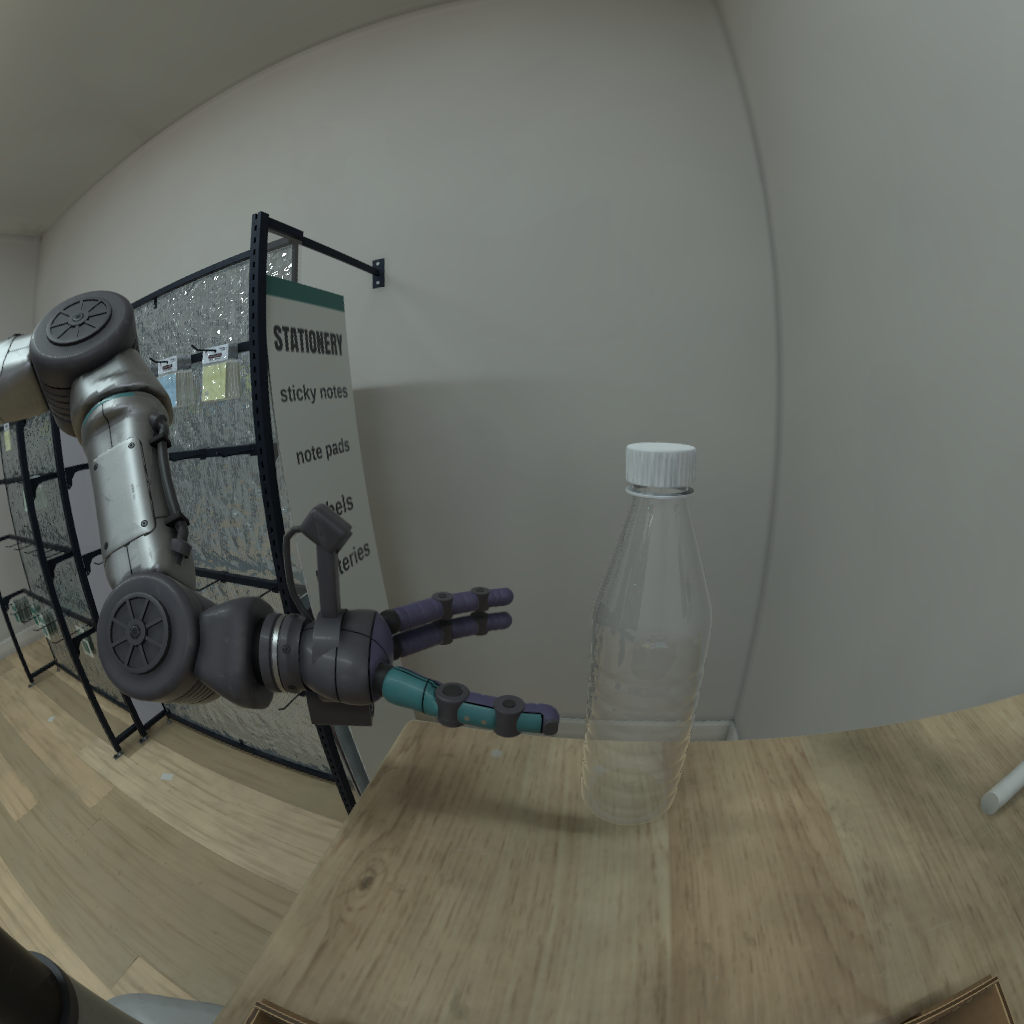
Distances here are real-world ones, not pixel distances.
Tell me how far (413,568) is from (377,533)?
0.513 ft

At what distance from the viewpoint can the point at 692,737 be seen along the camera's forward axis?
1336 mm

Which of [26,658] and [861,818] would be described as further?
[26,658]

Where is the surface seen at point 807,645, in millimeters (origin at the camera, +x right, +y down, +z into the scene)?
(654, 295, 844)

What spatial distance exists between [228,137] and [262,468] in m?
1.57

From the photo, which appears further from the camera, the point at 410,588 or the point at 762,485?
the point at 410,588

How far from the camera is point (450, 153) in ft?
3.42

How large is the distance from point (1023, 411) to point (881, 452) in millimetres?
330

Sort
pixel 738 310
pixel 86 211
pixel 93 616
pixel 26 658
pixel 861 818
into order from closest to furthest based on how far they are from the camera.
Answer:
pixel 861 818
pixel 738 310
pixel 93 616
pixel 86 211
pixel 26 658

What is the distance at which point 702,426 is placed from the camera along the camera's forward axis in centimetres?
111.5

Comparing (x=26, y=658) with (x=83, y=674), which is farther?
(x=26, y=658)

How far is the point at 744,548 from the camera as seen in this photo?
116.8 centimetres

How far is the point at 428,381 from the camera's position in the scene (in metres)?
1.23

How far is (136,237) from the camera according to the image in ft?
4.30

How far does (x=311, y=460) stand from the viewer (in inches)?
34.69

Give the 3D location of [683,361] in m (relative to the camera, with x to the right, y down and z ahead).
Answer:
(0.440, -0.386, 1.083)

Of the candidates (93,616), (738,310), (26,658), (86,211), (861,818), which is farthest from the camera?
(26,658)

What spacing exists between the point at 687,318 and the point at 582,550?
27.13 inches

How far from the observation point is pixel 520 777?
0.27 meters

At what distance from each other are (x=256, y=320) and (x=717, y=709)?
64.08 inches

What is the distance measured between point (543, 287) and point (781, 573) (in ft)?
3.18

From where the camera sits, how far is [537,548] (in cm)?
129.1

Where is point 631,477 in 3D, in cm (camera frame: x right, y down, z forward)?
(5.2, -1.5, 19.7)
